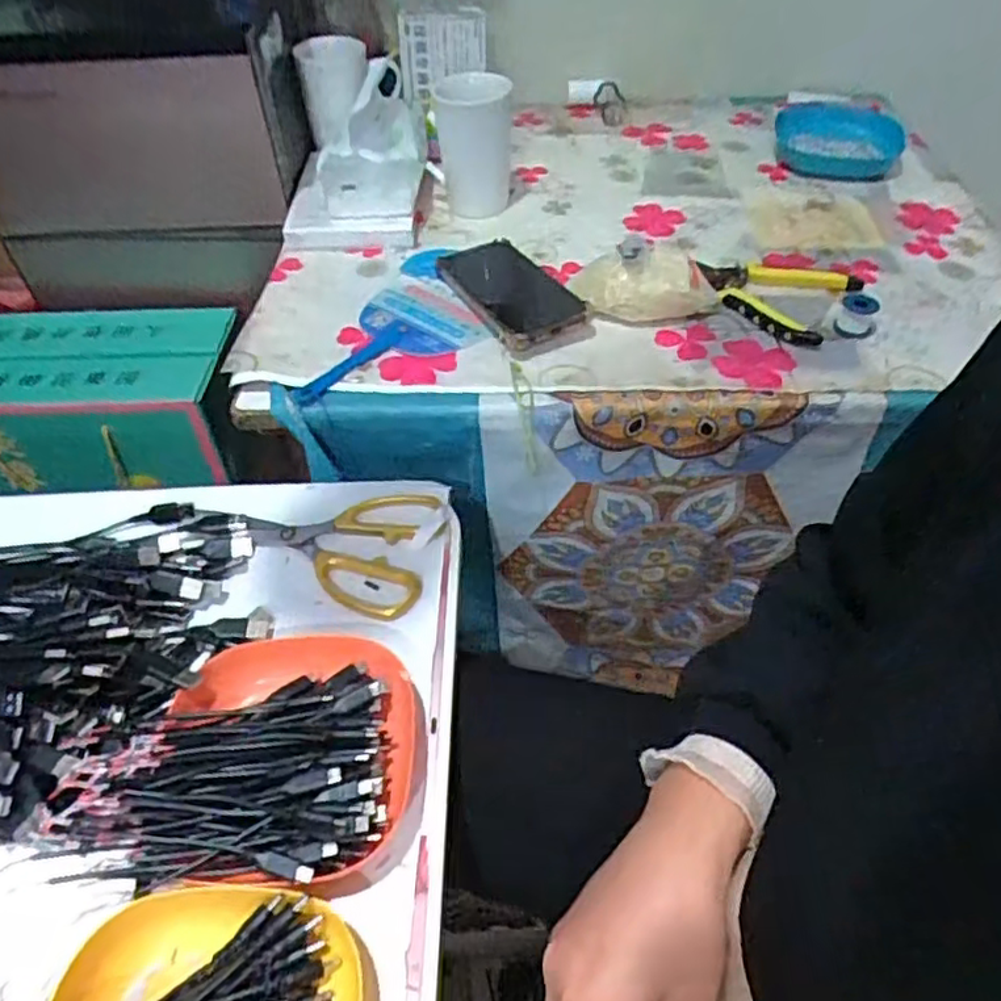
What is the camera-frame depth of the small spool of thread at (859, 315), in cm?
64.5
